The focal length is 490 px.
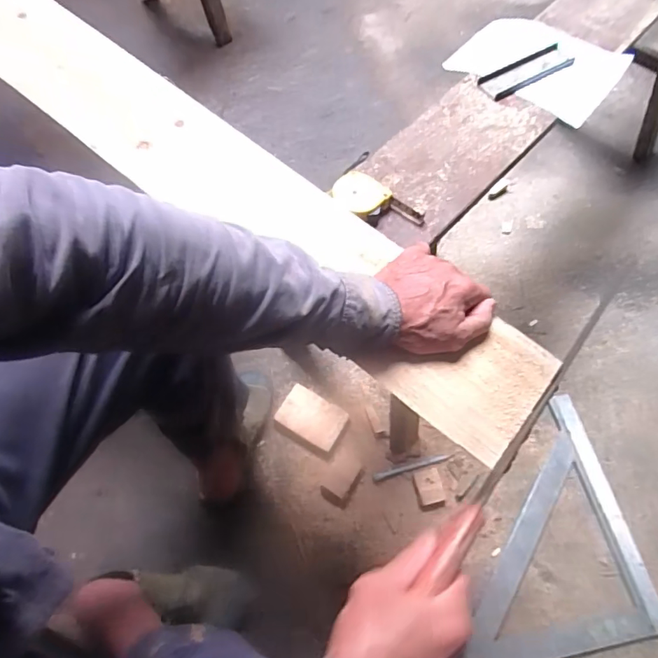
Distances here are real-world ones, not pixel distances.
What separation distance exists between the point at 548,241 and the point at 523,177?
0.215 metres

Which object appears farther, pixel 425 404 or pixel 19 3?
pixel 19 3

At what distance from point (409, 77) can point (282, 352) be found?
36.75 inches

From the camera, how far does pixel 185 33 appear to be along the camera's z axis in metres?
1.486

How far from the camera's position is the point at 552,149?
4.236ft

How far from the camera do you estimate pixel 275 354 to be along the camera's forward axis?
3.248ft

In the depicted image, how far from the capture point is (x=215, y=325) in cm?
34.2

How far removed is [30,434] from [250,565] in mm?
478

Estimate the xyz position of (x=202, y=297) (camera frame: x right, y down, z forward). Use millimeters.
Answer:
(-84, -21, 323)

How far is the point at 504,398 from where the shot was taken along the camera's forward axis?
449mm

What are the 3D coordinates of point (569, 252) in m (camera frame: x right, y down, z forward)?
(0.545, -0.172, 1.107)

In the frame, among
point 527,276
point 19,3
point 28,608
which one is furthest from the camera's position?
point 527,276

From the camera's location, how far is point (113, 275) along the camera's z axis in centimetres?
28.6

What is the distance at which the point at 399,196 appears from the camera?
568 millimetres

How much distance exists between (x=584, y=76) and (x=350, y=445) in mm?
677

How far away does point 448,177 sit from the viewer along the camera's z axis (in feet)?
1.915

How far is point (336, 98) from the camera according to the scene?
1335mm

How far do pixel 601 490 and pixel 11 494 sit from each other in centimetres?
88.6

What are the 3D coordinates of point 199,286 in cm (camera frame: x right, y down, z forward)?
(-8.4, -2.8, 31.8)

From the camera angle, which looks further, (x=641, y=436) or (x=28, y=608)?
(x=641, y=436)

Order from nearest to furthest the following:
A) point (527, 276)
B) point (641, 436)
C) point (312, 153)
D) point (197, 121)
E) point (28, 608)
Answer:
point (28, 608) → point (197, 121) → point (641, 436) → point (527, 276) → point (312, 153)

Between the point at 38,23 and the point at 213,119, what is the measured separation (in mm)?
297

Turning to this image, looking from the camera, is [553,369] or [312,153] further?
[312,153]
